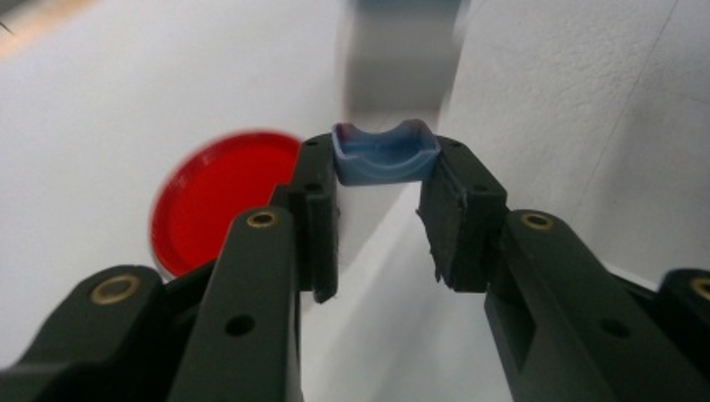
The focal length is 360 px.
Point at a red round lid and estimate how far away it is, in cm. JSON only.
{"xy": [223, 181], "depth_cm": 16.2}
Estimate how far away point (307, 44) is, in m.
0.23
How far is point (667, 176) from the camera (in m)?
0.14
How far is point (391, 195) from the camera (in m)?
0.16
